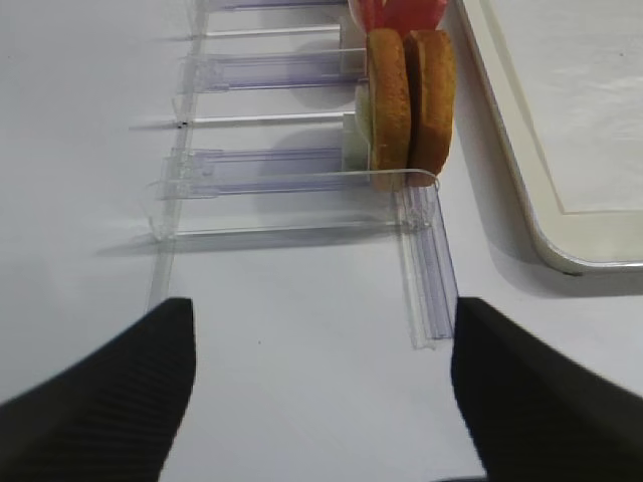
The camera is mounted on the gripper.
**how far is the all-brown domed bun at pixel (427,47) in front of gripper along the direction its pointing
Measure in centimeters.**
18.8

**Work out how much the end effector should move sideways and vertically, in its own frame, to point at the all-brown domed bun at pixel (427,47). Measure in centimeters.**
right: 5.9, then up: 5.8

